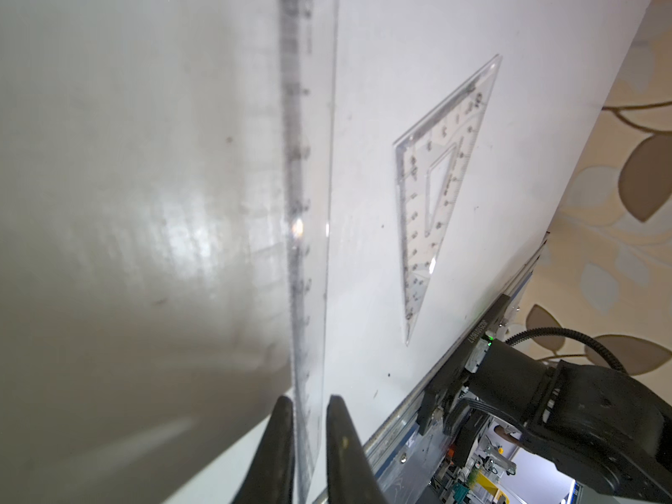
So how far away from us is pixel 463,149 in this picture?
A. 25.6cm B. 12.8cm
B.
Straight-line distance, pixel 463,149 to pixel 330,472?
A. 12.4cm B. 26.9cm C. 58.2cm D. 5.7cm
A.
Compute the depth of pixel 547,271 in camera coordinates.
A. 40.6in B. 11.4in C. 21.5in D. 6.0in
C.
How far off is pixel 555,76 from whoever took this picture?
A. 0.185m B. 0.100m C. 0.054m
A.
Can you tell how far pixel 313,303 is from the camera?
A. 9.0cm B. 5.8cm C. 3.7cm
A.
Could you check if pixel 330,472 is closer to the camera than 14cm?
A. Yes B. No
A.
